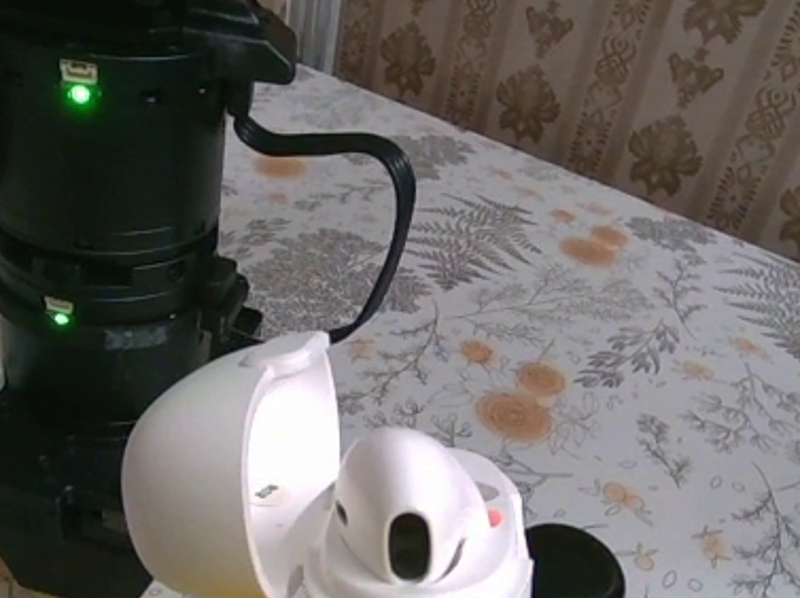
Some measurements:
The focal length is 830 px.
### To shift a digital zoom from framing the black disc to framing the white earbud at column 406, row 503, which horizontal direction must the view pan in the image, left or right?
Left.

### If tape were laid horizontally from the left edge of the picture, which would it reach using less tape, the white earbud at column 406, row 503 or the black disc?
The white earbud.

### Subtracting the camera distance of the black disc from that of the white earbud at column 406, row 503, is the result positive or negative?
Negative.

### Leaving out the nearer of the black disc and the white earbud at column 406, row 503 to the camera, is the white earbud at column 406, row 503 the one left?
No.

